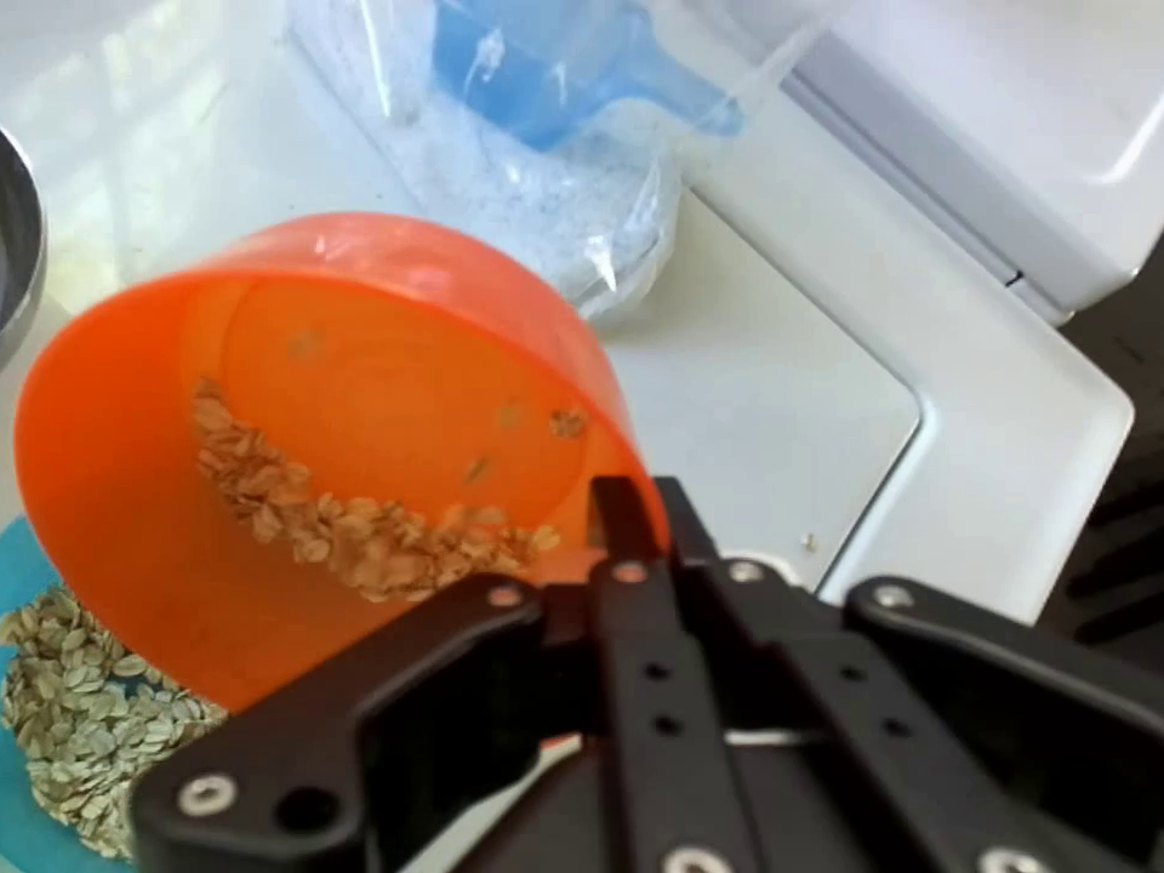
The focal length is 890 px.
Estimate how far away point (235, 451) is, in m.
0.20
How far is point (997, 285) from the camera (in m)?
0.44
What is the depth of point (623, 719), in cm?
8.9
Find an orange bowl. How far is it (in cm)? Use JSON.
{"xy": [383, 341], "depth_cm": 18.2}
